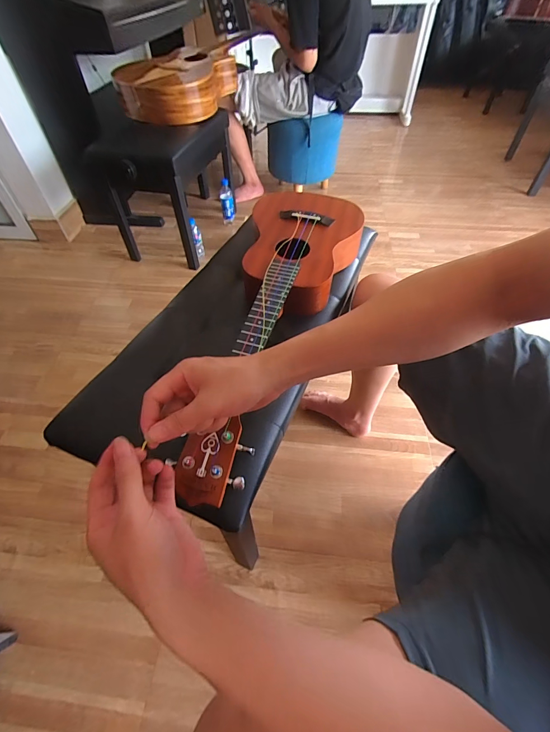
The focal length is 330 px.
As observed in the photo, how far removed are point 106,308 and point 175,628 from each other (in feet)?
4.71

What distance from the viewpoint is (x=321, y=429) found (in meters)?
0.98

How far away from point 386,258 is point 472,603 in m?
1.53

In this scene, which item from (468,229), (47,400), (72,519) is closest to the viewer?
(72,519)

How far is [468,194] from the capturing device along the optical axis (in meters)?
2.13

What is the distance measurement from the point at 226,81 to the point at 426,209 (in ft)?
4.19

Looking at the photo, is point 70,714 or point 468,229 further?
point 468,229

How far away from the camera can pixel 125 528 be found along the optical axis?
25.1cm

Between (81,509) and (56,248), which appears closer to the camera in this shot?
(81,509)

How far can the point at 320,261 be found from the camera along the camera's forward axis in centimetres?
55.6

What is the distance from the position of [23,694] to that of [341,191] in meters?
2.52

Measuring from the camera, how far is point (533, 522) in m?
0.35

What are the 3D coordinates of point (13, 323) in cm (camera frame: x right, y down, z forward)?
(-110.7, -17.8, 140.4)

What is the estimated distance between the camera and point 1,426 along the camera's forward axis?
106.6 cm

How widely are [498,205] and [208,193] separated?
1.80 metres

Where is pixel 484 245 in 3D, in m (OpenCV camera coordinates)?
(1.061, -0.611, 1.694)

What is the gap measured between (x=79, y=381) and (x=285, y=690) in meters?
1.17

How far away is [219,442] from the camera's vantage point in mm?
387

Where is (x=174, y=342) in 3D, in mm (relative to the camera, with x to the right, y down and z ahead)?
(-167, -39, 554)

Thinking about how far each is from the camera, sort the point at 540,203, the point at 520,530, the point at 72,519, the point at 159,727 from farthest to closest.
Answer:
1. the point at 540,203
2. the point at 72,519
3. the point at 159,727
4. the point at 520,530

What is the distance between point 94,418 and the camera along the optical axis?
0.47 m

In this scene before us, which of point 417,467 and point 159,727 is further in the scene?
point 417,467

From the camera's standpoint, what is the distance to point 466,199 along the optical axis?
2084 mm
